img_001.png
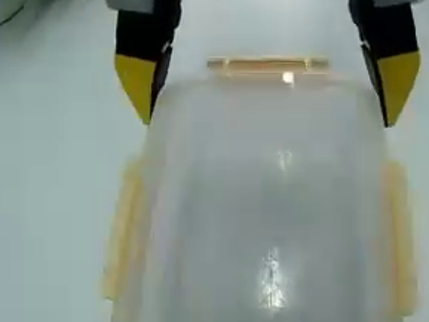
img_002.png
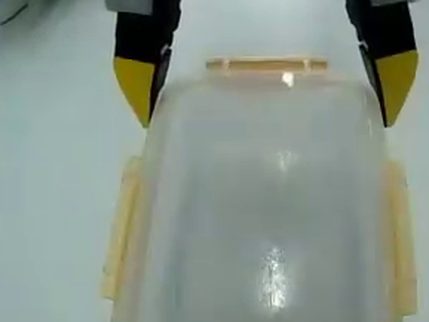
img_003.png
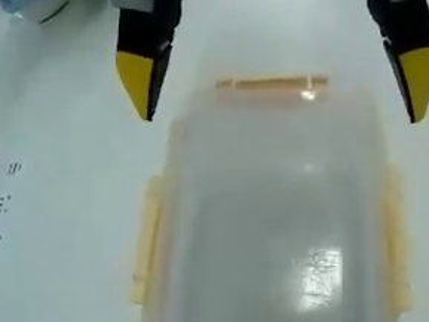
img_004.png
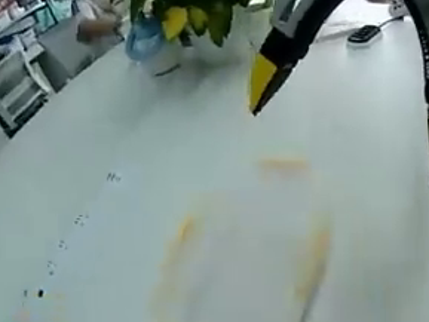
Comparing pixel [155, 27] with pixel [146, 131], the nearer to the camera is pixel [146, 131].
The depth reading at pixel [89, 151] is 578 mm.
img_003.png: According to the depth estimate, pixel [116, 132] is 285 mm from the camera.
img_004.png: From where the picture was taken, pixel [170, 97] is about 638 mm away.
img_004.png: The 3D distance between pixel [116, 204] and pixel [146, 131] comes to 169 mm.
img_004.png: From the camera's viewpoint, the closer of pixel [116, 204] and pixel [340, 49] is pixel [116, 204].
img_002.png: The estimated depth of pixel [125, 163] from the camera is 231 mm.
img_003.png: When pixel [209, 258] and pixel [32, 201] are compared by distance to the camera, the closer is pixel [209, 258].
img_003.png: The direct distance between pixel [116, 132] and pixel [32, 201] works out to 112 mm.
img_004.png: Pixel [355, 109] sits 436 mm from the camera.
